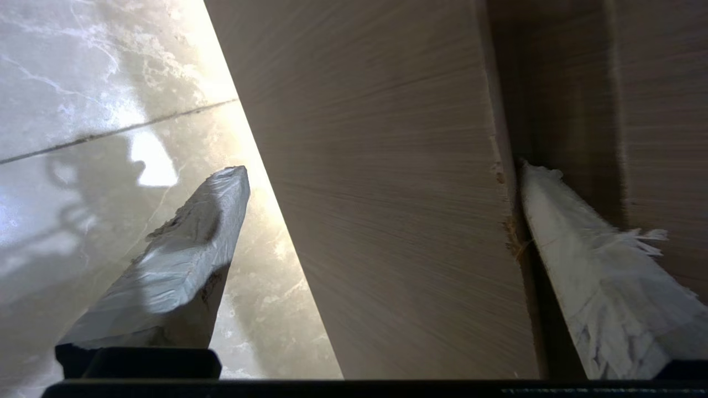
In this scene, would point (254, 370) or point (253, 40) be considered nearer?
point (253, 40)

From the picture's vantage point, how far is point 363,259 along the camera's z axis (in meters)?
0.210

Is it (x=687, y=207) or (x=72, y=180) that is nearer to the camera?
(x=687, y=207)

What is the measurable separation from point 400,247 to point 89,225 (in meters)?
0.430

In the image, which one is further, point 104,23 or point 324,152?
point 104,23

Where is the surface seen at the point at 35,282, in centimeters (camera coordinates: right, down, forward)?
(-37.2, 9.4, 40.4)

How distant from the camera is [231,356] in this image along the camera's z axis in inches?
20.73

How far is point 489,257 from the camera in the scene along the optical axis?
127mm

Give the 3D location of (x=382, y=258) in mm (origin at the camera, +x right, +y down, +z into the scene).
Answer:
(14, 31, 191)

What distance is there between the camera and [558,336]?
122mm

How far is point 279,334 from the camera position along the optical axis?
56.0cm

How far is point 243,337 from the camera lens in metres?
0.532

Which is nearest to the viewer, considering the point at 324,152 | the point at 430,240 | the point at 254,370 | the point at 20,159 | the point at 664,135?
the point at 664,135

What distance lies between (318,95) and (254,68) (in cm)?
8.4

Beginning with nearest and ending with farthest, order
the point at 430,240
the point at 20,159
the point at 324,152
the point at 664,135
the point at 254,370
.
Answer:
the point at 664,135 → the point at 430,240 → the point at 324,152 → the point at 20,159 → the point at 254,370

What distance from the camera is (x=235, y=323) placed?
0.524 meters

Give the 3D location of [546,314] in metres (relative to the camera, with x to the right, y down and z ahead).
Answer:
(0.067, 0.040, 0.123)

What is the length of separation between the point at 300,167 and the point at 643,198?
0.606 feet

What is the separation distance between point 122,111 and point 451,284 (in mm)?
458

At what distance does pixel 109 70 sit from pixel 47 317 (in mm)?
304

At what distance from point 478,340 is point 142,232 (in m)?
0.450

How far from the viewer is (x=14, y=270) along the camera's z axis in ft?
1.294

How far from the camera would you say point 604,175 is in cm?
9.4
